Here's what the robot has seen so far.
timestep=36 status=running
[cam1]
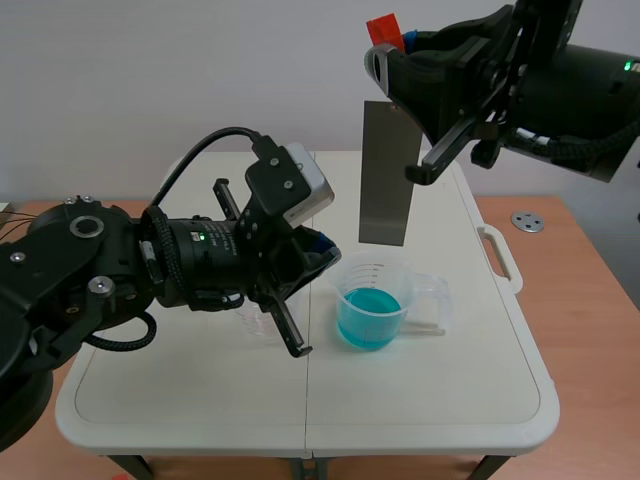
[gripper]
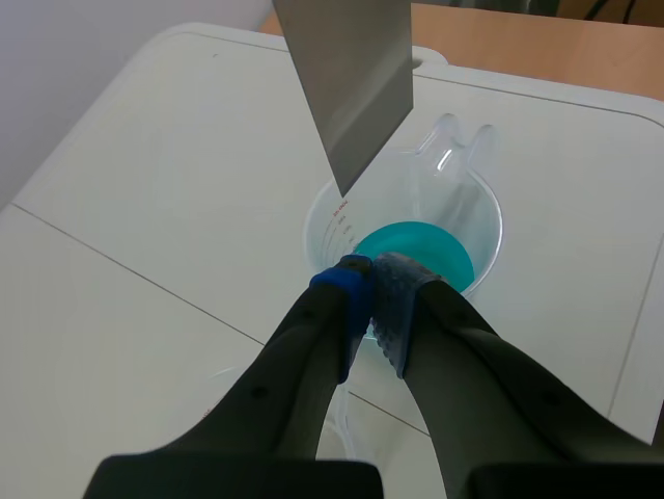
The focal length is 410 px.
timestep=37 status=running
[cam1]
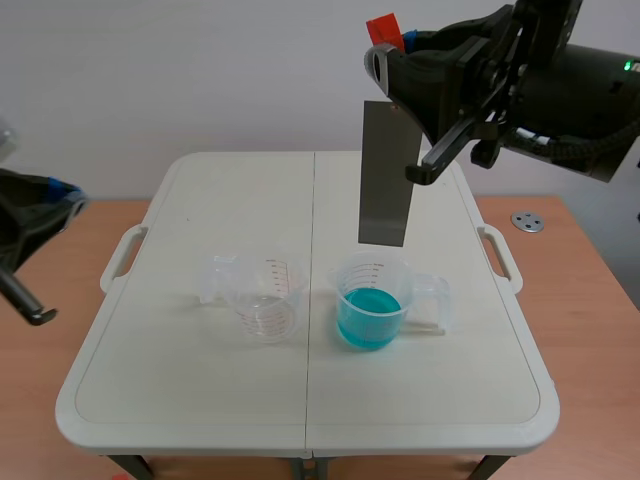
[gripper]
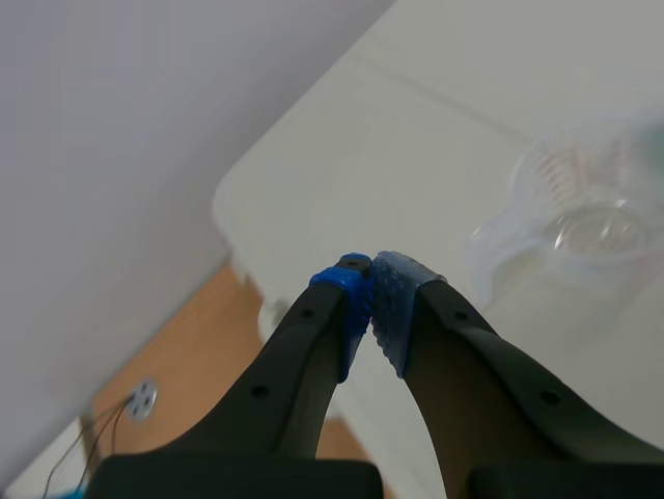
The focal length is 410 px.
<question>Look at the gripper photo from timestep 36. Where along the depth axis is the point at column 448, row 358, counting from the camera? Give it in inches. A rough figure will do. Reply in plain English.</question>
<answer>In camera coordinates, the point at column 448, row 358 has a depth of 3 in.</answer>
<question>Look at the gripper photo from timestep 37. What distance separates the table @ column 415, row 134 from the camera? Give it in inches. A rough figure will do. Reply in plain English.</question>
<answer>Looking through the camera, the table @ column 415, row 134 is about 17 in away.</answer>
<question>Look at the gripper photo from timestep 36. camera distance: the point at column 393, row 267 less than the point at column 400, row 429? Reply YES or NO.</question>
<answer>YES</answer>
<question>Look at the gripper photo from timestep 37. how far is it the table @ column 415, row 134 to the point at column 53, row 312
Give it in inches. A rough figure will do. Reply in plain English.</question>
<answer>distance from the table @ column 415, row 134 to the point at column 53, row 312 is roughly 26 in</answer>
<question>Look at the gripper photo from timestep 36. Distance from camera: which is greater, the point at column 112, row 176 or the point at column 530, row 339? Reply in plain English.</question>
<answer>When the point at column 112, row 176 and the point at column 530, row 339 are compared by camera distance, the farther is the point at column 112, row 176.</answer>
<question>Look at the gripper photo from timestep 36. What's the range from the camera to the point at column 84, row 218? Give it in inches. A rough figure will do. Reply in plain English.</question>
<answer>The range from the camera to the point at column 84, row 218 is 15 in.</answer>
